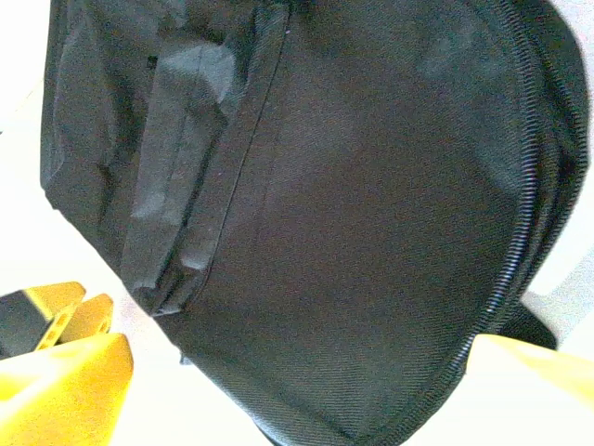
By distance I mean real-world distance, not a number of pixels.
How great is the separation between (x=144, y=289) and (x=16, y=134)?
547 millimetres

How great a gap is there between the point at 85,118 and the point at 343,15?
212 mm

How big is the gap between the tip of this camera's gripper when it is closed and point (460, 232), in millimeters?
105

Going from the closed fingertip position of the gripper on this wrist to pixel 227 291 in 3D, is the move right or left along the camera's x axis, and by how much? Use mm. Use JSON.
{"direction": "left", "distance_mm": 49}

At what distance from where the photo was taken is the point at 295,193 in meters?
0.237

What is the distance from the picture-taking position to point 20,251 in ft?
1.974

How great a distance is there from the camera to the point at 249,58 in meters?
0.231

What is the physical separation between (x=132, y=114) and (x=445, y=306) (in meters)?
0.252

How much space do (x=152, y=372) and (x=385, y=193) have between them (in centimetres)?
32.1

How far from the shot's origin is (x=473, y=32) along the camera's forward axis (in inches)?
6.21

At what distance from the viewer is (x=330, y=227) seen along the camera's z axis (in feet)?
0.696

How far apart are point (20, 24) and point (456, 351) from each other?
64.8 centimetres

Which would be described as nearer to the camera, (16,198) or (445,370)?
(445,370)

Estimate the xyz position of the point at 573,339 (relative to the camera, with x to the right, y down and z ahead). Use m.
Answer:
(0.138, 0.058, 0.178)

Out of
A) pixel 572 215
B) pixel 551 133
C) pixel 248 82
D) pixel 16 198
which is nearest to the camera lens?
pixel 551 133

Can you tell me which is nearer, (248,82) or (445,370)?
(445,370)

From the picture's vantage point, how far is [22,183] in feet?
1.991

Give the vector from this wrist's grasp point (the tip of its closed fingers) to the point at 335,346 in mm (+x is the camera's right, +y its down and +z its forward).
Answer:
(21, 32, 100)

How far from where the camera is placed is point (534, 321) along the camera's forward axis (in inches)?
7.38

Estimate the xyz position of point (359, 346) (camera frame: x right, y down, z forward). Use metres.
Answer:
(0.034, 0.064, 0.185)

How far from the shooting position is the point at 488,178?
0.157 meters

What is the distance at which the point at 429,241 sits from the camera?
17.2 centimetres

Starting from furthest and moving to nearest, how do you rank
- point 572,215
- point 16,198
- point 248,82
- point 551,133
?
point 16,198 > point 248,82 > point 572,215 > point 551,133

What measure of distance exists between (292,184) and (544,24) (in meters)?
0.148

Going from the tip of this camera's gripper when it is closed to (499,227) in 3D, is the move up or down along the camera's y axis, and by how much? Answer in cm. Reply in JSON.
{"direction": "up", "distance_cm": 3.2}

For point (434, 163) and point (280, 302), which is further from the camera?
point (280, 302)

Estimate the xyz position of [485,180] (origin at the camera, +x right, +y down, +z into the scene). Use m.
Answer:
(0.084, -0.018, 0.158)
